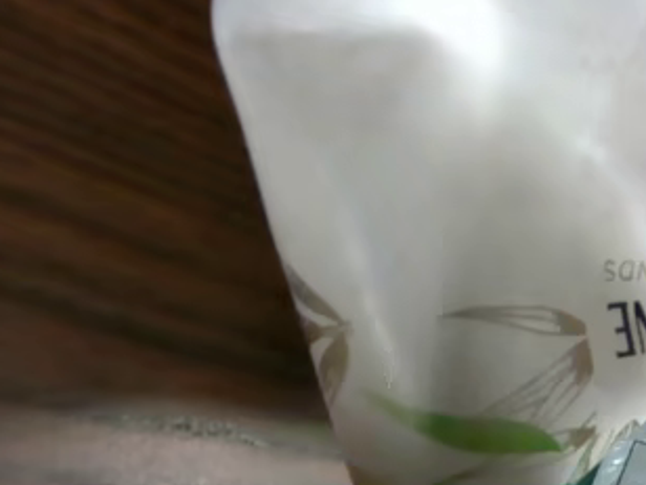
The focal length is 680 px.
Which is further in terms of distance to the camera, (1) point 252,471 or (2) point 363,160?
(1) point 252,471

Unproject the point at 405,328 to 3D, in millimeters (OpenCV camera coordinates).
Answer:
(8, 9, 68)

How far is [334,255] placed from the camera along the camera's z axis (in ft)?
0.226

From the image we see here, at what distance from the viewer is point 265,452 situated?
0.322ft

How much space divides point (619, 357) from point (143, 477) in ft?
0.201

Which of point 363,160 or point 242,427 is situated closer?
point 363,160

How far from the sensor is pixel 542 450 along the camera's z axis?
0.068 metres

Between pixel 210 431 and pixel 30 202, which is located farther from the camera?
pixel 210 431

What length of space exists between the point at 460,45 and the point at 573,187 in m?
0.019

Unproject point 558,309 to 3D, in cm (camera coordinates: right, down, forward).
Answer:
(2.5, 0.7, 6.9)

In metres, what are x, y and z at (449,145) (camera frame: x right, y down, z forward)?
(0.012, -0.009, 0.064)

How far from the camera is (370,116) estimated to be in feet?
0.209

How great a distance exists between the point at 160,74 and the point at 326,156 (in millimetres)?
18

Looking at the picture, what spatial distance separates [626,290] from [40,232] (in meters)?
0.061

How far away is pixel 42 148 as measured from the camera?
0.069 metres

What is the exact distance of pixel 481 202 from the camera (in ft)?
0.216

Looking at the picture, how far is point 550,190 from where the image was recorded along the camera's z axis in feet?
0.217

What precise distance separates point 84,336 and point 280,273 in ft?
0.074

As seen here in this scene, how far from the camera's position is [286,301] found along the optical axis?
0.088 m

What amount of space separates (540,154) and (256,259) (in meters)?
0.036

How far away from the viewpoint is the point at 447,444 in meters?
0.067
